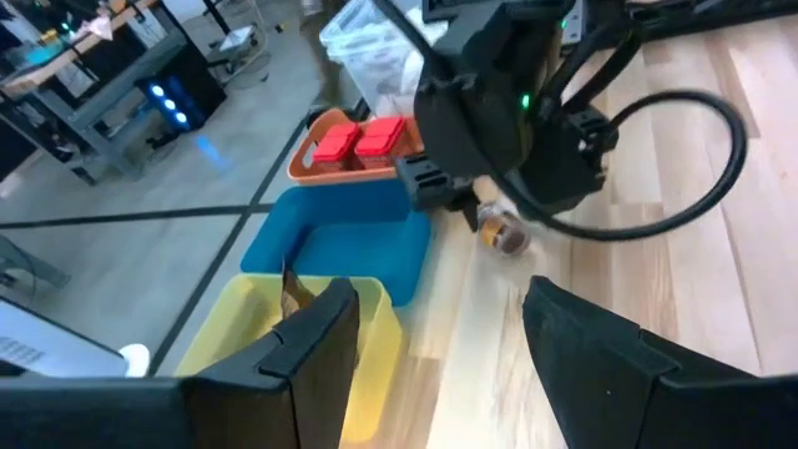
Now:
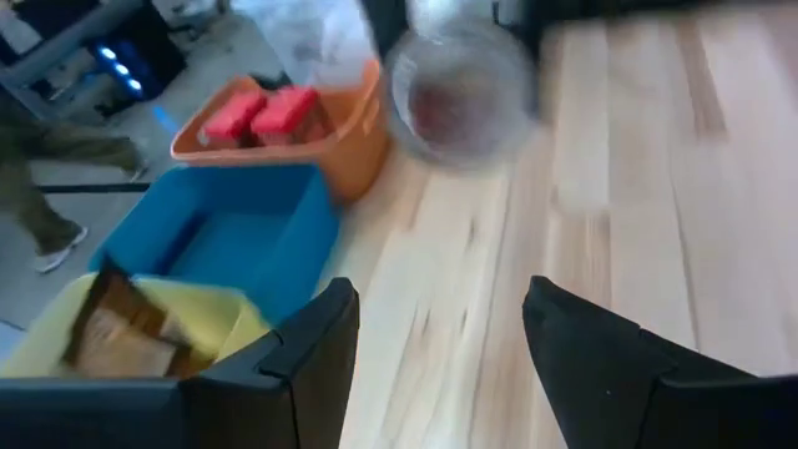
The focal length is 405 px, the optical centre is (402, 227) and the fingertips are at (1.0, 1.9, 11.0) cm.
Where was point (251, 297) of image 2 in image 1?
[384, 286]
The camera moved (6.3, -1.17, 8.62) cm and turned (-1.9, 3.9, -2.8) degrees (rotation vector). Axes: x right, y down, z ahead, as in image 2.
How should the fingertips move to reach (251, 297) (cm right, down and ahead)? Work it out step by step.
Match in image 1: (384, 286)
Lens distortion: small
With the camera's turn undone = (384, 286) rotated by (1.9, -3.9, 2.8) degrees = (354, 271)
Parallax in x = 354 − 251 = 103 px
Pixels from centre = 354 − 402 = -48 px
Depth = (focal length × move right − pixels from centre × move ahead) ÷ parallax = (405 × 6.3 − (-48) × 8.62) ÷ 103 = (2551.5 − (-413.76)) ÷ 103 = 2965.26 ÷ 103 = 28.8 cm
Right of the camera = (x − centre x) × depth ÷ focal length = (251 − 402) × 28.8 ÷ 405 = -10.7 cm
Down from the camera = (y − centre y) × depth ÷ focal length = (297 − 227) × 28.8 ÷ 405 = 5.0 cm
Offset = (right, down, depth) − fingertips = (-10.7, 5.0, 28.8) − (1.0, 1.9, 11.0) = (-11.7, 3.1, 17.8) cm
Between the fingers? no
